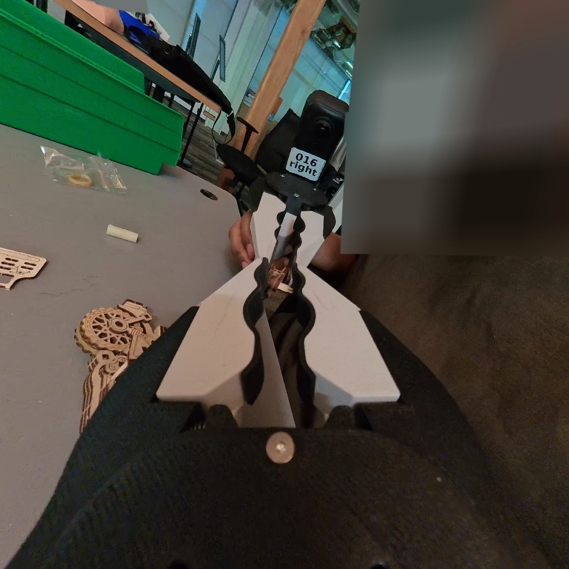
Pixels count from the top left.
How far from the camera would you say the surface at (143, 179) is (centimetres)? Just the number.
35.7
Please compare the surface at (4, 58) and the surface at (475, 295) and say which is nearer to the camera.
surface at (475, 295)
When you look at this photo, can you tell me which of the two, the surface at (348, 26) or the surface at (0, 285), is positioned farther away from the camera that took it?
surface at (348, 26)
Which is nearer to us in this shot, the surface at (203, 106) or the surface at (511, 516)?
surface at (511, 516)
